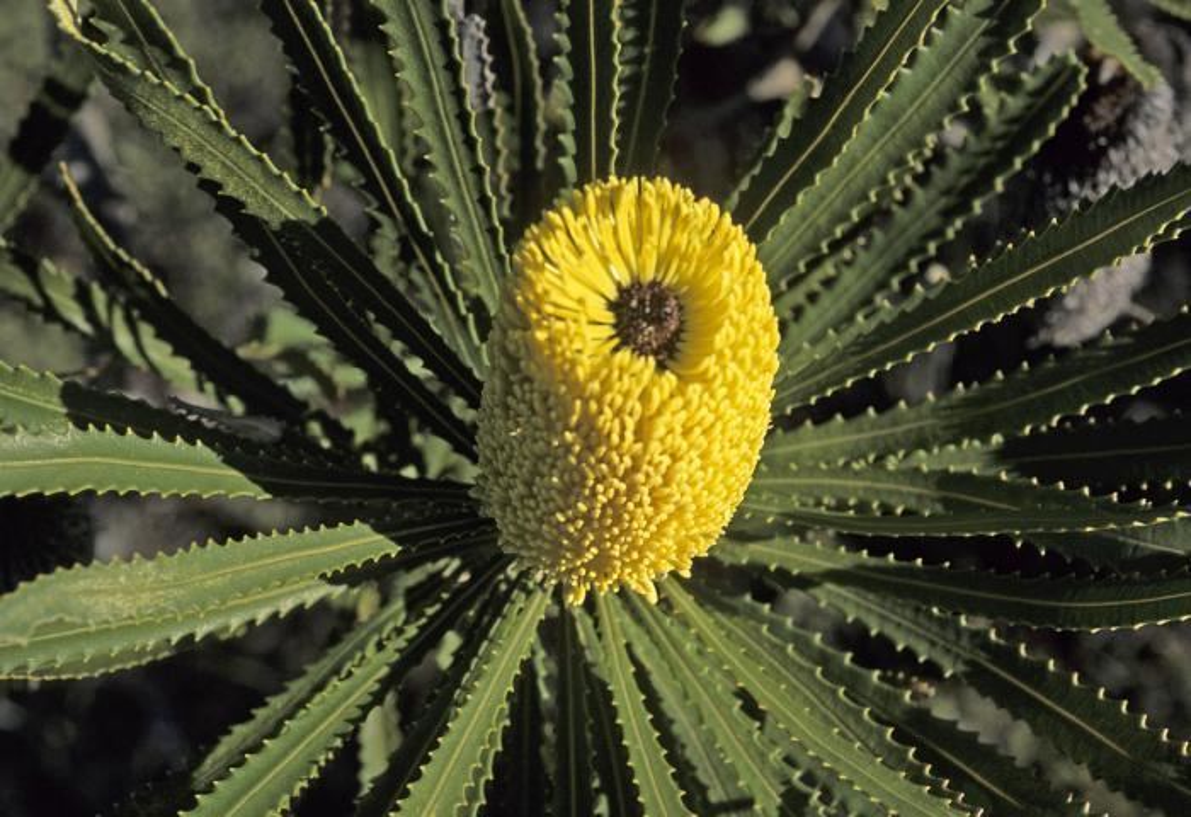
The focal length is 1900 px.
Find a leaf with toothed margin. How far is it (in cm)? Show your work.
Position in the image: (934, 504)
Edges: (747, 494), (1186, 514)
Apparent size = sqrt((1186 - 747)^2 + (514 - 494)^2) = 439 px
True size: about 11.0 cm
Distance = focal length * true size / apparent size = 1900 * 11.0 / 439 = 47.6 cm
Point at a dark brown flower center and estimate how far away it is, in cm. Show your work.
Position in the image: (649, 319)
Edges: (633, 281), (666, 361)
Apparent size = sqrt((666 - 633)^2 + (361 - 281)^2) = 87 px
True size: about 1.8 cm
Distance = focal length * true size / apparent size = 1900 * 1.8 / 87 = 39.3 cm
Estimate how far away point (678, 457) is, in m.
0.416
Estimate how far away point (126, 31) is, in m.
0.436
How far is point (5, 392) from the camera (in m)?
0.431
